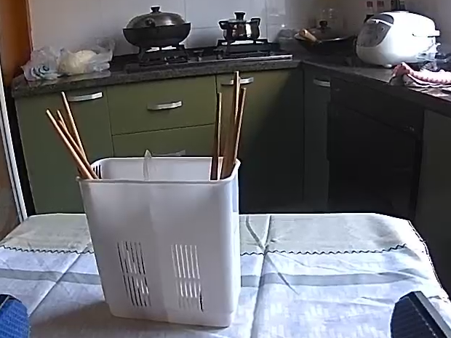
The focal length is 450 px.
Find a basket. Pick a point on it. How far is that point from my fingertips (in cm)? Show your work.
Where the fingertips would meet: at (208, 302), depth ≈ 12.9 cm
Basket: at (165, 238), depth ≈ 39.9 cm
Ahead = object depth − fingertip depth = 39.9 − 12.9 = 27.0 cm
Right of the fingertips ≈ -3.6 cm
Down from the fingertips ≈ 1.7 cm
Distance = √(ahead² + right² + down²) = √(27.0² + (-3.6)² + 1.7²) = 27.3 cm
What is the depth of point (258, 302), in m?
0.464
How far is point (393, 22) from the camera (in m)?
1.519
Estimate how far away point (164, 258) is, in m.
0.409
